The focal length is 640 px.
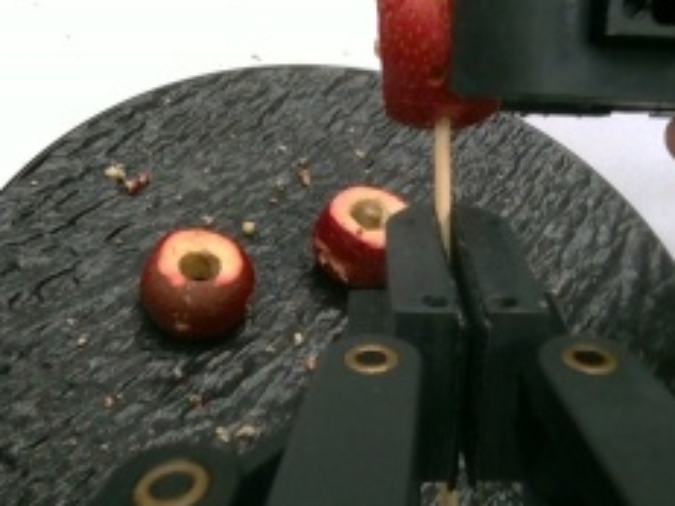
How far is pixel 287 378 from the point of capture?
17.2 centimetres

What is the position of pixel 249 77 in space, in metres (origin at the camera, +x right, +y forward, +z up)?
(-0.032, 0.234, 0.065)

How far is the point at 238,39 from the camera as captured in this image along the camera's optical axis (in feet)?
0.94

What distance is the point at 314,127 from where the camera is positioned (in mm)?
231

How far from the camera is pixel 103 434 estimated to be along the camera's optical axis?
15.2 cm

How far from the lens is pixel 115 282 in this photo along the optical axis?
180 mm

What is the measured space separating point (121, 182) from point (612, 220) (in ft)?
0.53

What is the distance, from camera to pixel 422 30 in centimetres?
8.5

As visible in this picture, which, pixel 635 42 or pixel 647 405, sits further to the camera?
pixel 635 42

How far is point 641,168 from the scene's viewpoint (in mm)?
265

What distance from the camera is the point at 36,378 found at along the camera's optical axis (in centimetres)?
15.6

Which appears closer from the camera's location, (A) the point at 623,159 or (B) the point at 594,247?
(B) the point at 594,247

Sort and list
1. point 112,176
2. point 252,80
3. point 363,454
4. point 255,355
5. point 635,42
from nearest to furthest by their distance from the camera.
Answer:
1. point 363,454
2. point 635,42
3. point 255,355
4. point 112,176
5. point 252,80

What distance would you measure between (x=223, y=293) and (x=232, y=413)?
0.099 ft

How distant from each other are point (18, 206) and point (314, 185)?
0.09 m

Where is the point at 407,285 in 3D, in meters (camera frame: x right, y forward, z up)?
(0.009, 0.081, -0.004)

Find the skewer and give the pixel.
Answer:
(436, 156)

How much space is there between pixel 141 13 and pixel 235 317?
182 millimetres
